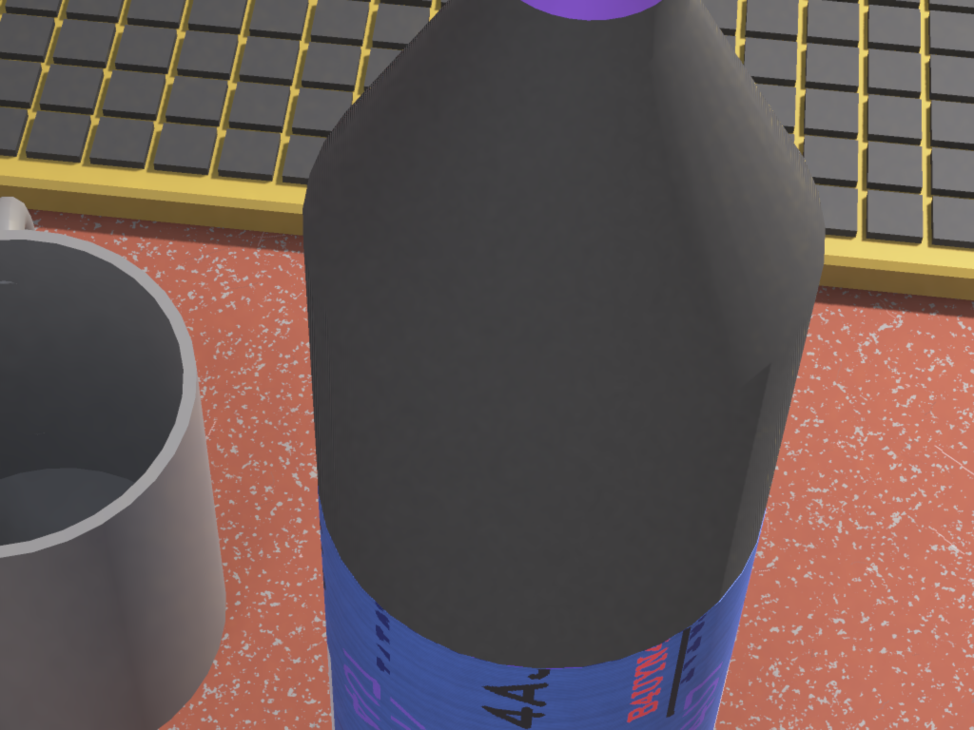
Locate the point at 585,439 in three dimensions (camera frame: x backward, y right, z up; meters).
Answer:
(-0.362, 0.016, -0.012)

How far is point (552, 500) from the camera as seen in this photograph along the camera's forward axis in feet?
1.24

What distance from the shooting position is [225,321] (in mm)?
661

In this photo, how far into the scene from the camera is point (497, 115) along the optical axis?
341mm

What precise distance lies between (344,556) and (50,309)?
164 mm

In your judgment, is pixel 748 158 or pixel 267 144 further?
pixel 267 144

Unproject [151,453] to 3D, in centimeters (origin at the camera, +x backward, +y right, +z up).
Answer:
(-60.4, -8.8, -2.3)

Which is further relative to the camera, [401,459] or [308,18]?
[308,18]

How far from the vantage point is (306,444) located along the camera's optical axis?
63.7 centimetres

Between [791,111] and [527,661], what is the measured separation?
1.021 ft

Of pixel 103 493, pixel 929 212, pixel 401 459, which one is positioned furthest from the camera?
pixel 929 212

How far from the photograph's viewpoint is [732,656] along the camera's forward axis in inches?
23.69

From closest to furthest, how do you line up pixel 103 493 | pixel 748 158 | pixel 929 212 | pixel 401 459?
pixel 748 158 < pixel 401 459 < pixel 103 493 < pixel 929 212

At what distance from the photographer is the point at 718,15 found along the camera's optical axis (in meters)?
0.71

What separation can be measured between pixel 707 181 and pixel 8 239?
0.800 feet

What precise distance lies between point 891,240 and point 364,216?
33.2 cm

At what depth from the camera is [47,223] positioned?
0.68 m

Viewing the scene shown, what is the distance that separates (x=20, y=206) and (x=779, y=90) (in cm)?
24.3

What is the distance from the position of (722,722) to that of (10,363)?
20.4 centimetres

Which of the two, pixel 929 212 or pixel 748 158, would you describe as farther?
pixel 929 212

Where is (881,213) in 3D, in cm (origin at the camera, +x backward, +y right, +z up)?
(-66.9, 11.5, 4.4)

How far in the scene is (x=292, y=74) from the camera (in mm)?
694

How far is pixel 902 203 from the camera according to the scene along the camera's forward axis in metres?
0.67
